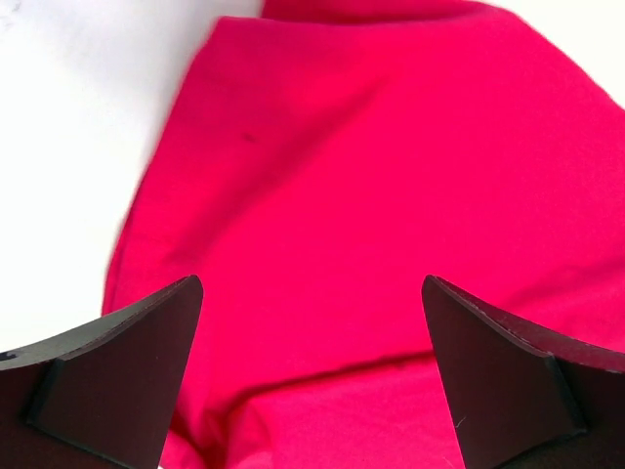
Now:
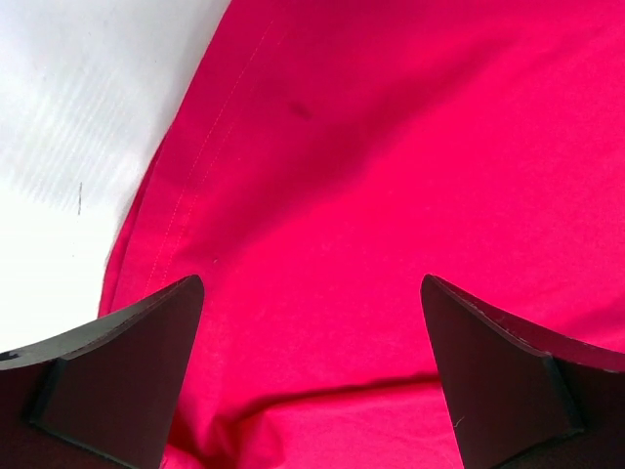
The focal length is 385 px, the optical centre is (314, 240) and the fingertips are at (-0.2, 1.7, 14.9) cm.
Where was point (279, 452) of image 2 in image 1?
[266, 439]
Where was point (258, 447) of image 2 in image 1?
[244, 430]
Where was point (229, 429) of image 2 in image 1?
[219, 421]
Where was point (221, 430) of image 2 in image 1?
[212, 421]
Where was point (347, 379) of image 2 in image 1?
[320, 366]
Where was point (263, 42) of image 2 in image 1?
[221, 79]
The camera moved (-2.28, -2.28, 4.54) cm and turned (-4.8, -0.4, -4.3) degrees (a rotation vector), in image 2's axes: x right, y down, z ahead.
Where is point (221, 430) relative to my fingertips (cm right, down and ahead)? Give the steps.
Match in image 1: (212, 421)
Lens distortion: small
With the camera's turn undone = (212, 421) rotated by (4.8, 0.4, 4.3) degrees = (207, 375)
Parallax in y = 375 - 430 = -55 px
Pixels from centre = 375 - 240 = 135 px
Depth = (focal length * move down - pixels from centre * move ahead) / parallax = (385 * (-2.28) - 135 * 4.54) / (-55) = (-877.8 - 612.9) / (-55) = -1490.7 / (-55) = 27.1 cm
Right of the camera ~ -6.7 cm
Down from the camera ~ 13.5 cm
Offset = (right, down, depth) - fingertips = (-6.7, 13.5, 27.1) - (-0.2, 1.7, 14.9) = (-6.5, 11.8, 12.2) cm
Between the fingers? no
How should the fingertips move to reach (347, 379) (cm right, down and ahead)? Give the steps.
Match in image 1: (320, 366)
Lens distortion: small
With the camera's turn undone = (320, 366) rotated by (4.8, 0.4, 4.3) degrees = (314, 331)
Parallax in y = 331 - 379 = -48 px
Pixels from centre = 331 - 240 = 91 px
Depth = (focal length * move down - pixels from centre * move ahead) / parallax = (385 * (-2.28) - 91 * 4.54) / (-48) = (-877.8 - 413.14) / (-48) = -1290.94 / (-48) = 26.9 cm
Right of the camera = (x - centre x) * depth / focal length = (347 - 314) * 26.9 / 385 = 2.3 cm
Down from the camera = (y - centre y) * depth / focal length = (379 - 240) * 26.9 / 385 = 9.7 cm
Offset = (right, down, depth) - fingertips = (2.3, 9.7, 26.9) - (-0.2, 1.7, 14.9) = (2.5, 8.0, 12.0) cm
Between the fingers? no
